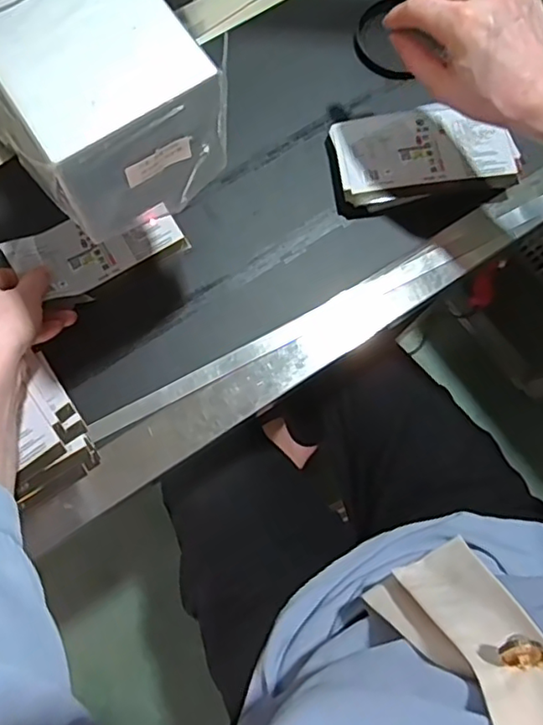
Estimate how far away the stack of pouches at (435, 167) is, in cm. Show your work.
Edges: (331, 173), (513, 139)
Actual size: about 17.7 cm
Apparent size = sqrt((513 - 331)^2 + (173 - 139)^2) = 185 px
Focal length: about 590 px
Depth = focal length * actual size / apparent size = 590 * 17.7 / 185 = 56.4 cm
